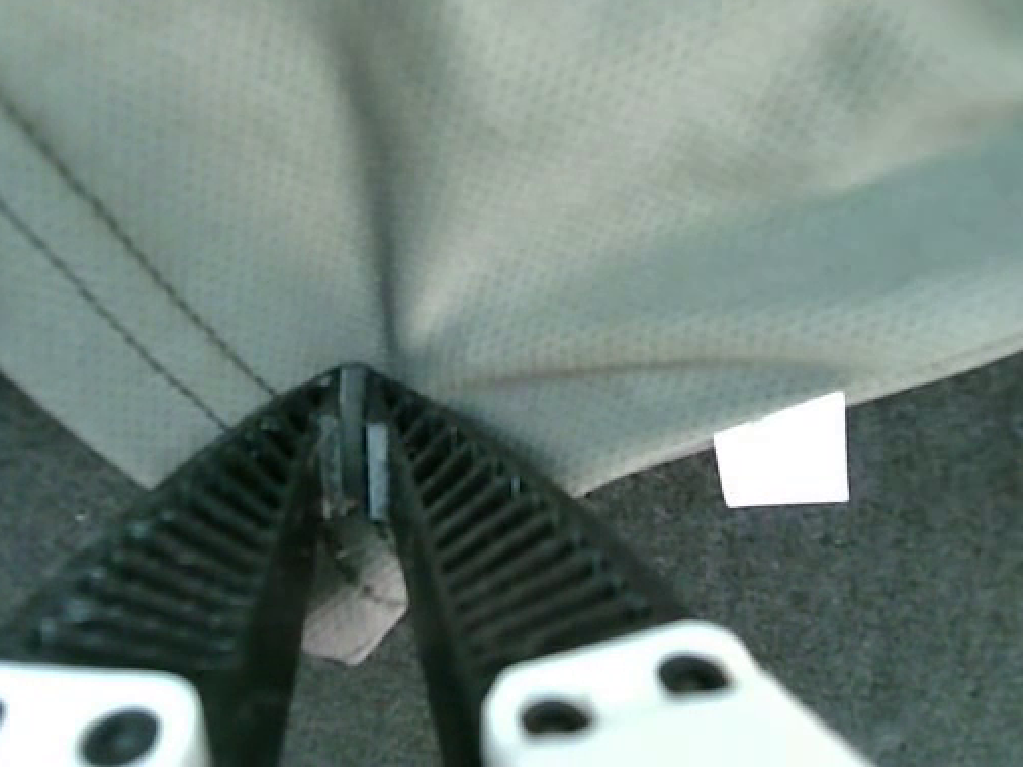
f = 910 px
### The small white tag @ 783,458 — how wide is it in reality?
roughly 1.6 centimetres

